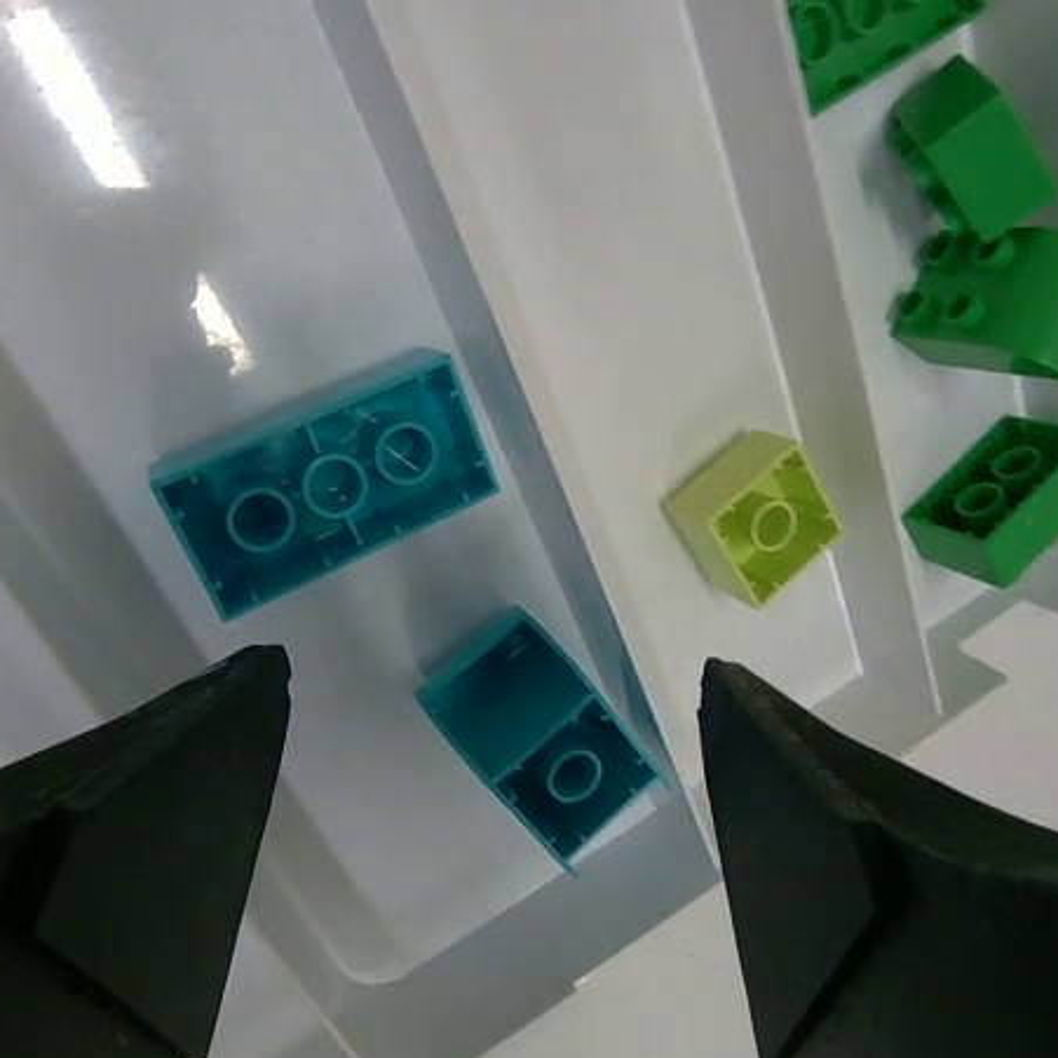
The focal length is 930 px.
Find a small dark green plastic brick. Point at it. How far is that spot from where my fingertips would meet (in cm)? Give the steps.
Where the fingertips would meet: at (487, 674), depth: about 14.9 cm
Small dark green plastic brick: at (1019, 491), depth: about 26.3 cm
Forward = object depth - fingertip depth = 26.3 - 14.9 = 11.4 cm
Right of the fingertips: about 14.8 cm
Down from the fingertips: about -4.0 cm
Distance = sqrt(forward^2 + right^2 + down^2) = sqrt(11.4^2 + 14.8^2 + (-4.0)^2) = 19.1 cm
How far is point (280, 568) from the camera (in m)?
0.188
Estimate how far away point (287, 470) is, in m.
0.183
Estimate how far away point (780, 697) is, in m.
0.122
